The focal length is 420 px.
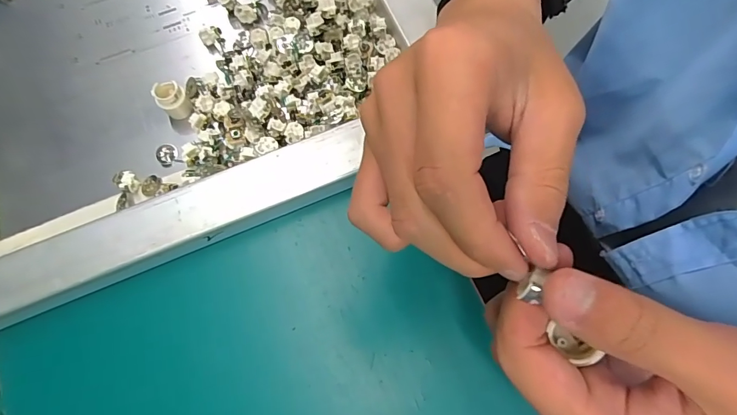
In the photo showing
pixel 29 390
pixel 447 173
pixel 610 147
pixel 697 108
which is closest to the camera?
pixel 447 173

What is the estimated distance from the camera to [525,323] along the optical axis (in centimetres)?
14.9

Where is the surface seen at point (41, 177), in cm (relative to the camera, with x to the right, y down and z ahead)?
(-24.1, -2.2, 31.0)

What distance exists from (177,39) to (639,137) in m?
0.36

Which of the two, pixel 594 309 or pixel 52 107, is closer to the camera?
pixel 594 309

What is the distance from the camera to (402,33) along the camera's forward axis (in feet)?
1.03

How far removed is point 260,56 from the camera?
32.4 centimetres

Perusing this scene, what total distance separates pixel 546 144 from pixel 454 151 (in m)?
0.04

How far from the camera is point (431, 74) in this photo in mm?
132

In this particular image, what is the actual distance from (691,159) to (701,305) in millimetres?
84

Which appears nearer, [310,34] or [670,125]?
[670,125]

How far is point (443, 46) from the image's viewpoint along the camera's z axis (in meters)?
0.13

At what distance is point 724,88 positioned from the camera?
0.22 metres

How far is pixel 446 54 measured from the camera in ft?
0.43

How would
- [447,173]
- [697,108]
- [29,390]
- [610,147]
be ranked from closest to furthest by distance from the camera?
[447,173]
[697,108]
[29,390]
[610,147]

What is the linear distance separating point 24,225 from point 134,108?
0.369 feet

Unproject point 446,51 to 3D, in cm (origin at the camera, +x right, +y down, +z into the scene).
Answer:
(2.4, -4.9, 13.2)

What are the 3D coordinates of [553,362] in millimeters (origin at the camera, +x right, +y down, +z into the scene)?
(63, 53, 145)

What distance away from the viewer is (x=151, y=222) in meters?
0.27

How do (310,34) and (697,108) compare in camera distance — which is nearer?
(697,108)

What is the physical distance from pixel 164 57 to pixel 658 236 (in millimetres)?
380

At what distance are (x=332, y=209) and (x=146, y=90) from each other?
0.18 metres

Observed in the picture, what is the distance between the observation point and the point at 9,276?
0.864 feet
